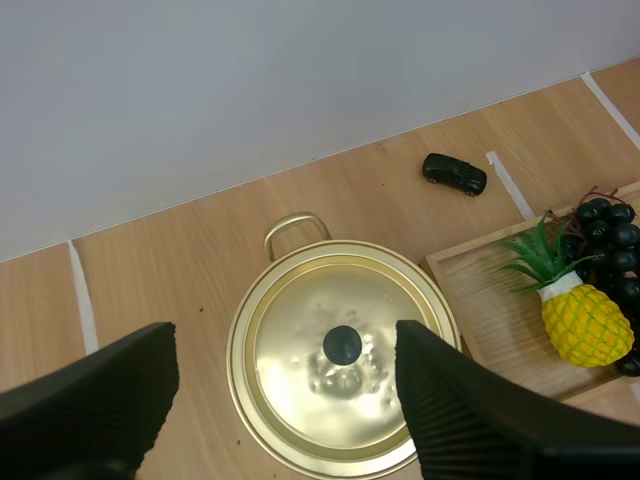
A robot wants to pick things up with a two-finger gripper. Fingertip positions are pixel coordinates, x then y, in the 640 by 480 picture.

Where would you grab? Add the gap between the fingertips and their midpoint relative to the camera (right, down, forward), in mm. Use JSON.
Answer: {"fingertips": [[310, 382], [374, 322]], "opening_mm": 63, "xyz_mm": [12, 81, 281]}

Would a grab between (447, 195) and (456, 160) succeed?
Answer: Yes

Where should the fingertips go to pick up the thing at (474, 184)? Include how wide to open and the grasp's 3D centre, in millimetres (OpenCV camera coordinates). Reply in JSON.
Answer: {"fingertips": [[440, 151], [461, 203]], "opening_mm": 66, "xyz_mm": [132, -67, 416]}

